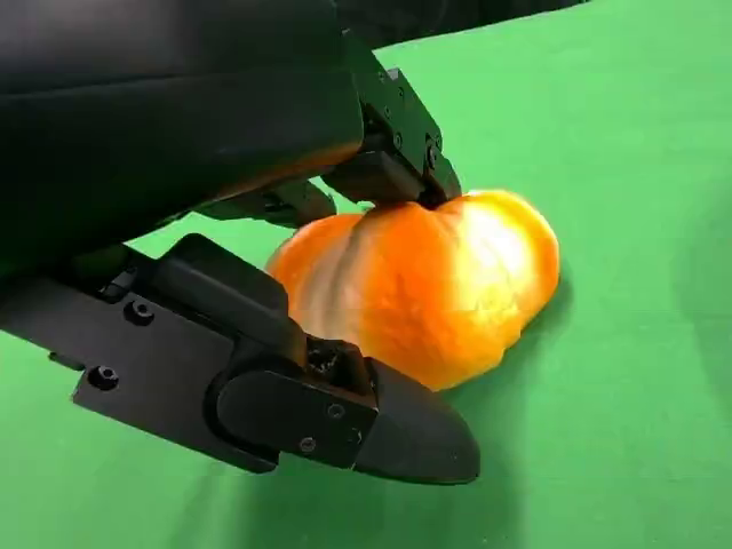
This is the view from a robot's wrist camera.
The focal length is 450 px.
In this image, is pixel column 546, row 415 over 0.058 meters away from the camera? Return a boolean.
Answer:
True
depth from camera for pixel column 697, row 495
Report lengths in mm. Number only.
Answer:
106
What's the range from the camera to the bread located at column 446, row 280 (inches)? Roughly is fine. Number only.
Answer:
5
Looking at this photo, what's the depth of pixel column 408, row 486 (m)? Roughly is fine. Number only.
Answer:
0.13
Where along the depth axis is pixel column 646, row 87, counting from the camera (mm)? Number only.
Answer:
250
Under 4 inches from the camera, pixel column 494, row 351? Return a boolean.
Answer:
False
